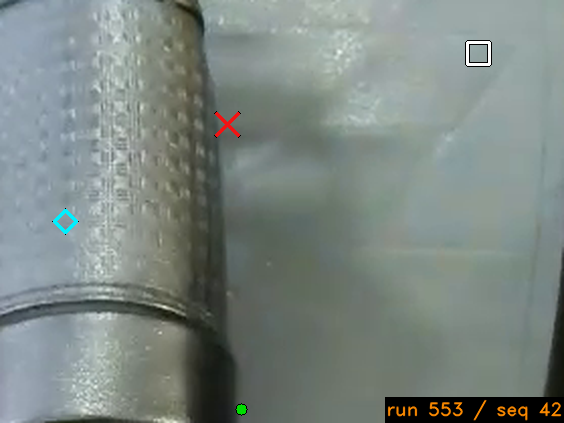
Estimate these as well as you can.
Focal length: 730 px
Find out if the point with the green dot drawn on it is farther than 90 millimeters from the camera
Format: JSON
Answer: {"answer": true}
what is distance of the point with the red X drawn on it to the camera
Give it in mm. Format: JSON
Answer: {"answer_mm": 213}
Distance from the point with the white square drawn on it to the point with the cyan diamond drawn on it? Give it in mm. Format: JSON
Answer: {"answer_mm": 147}
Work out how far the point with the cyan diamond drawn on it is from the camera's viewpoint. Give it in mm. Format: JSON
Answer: {"answer_mm": 109}
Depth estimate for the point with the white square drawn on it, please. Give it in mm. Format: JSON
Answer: {"answer_mm": 213}
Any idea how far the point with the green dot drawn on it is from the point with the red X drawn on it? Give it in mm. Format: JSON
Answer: {"answer_mm": 90}
